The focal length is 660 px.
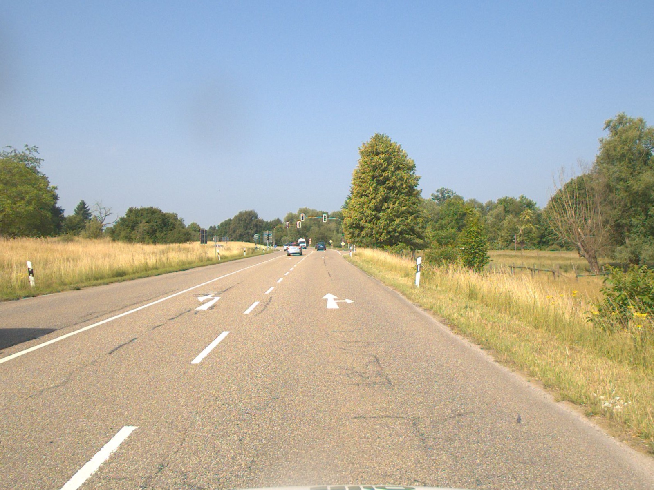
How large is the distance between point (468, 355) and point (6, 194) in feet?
179

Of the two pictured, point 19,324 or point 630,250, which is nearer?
point 19,324

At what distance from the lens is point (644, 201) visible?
73.5 meters

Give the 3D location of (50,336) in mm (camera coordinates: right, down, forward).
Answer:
(-4509, 1418, 10755)

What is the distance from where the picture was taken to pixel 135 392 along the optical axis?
671 cm

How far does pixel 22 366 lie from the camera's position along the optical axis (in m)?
8.07

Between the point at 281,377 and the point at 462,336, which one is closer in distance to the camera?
the point at 281,377

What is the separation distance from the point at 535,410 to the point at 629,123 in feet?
260

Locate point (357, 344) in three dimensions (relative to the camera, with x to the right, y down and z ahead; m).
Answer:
(0.45, 1.42, 9.94)

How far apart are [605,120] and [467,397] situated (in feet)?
260

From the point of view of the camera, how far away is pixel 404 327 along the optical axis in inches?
468

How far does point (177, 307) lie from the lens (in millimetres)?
15792

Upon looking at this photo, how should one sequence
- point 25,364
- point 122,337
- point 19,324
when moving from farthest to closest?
point 19,324
point 122,337
point 25,364

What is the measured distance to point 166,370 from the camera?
25.6ft

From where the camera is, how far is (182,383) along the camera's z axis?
23.4 ft

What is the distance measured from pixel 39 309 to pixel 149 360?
822 cm

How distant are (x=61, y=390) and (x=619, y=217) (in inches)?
2995

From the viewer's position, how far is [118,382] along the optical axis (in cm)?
718

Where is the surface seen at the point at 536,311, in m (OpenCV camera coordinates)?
(4.31, 1.30, 13.57)

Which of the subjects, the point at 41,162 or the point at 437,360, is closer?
the point at 437,360

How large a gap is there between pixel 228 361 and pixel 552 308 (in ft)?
23.1

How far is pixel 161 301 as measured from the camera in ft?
57.7

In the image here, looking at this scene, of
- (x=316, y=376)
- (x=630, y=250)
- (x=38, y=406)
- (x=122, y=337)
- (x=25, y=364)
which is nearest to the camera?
(x=38, y=406)
